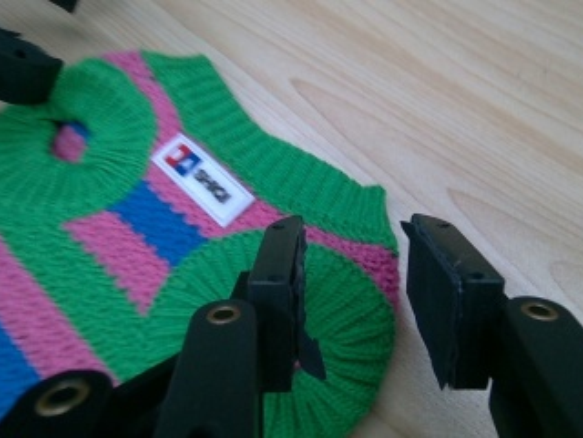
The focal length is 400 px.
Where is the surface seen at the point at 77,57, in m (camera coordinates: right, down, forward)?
(-0.092, -0.070, 0.179)

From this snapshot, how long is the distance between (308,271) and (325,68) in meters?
0.10

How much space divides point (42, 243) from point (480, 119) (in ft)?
0.49

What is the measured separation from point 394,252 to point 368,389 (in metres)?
0.04

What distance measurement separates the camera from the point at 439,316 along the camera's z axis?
7.5 centimetres

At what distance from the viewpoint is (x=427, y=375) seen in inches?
4.33

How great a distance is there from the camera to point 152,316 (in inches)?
3.93

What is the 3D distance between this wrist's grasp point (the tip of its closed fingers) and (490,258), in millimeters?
47

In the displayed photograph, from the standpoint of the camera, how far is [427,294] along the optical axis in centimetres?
8.2

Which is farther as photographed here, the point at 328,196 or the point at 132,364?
the point at 328,196

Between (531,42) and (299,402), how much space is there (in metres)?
0.17

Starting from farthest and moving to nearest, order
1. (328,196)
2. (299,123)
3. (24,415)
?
(299,123), (328,196), (24,415)

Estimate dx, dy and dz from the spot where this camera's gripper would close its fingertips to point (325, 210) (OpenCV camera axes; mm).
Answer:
(-8, -9, 3)

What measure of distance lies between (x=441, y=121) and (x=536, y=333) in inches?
4.10

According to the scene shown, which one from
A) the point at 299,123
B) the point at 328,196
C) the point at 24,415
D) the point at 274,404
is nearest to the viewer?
the point at 24,415

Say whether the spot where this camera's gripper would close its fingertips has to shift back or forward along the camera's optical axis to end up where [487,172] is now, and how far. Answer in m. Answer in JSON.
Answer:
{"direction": "forward", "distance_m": 0.023}

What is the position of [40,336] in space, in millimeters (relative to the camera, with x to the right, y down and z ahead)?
(-61, 29, 101)

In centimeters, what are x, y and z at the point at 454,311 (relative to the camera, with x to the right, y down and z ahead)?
(2.9, 1.7, 6.9)

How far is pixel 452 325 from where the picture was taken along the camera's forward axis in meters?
0.07

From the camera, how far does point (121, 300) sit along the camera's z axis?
0.10 m

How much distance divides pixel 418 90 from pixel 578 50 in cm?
7.0

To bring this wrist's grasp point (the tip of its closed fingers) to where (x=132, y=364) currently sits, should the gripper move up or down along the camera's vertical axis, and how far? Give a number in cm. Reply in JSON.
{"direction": "down", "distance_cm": 2.7}

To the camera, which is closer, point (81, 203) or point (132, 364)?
point (132, 364)

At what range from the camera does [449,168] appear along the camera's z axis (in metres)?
0.14

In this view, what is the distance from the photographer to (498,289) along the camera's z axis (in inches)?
2.60

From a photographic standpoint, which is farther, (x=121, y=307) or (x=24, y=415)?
(x=121, y=307)

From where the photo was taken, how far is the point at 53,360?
0.10 meters
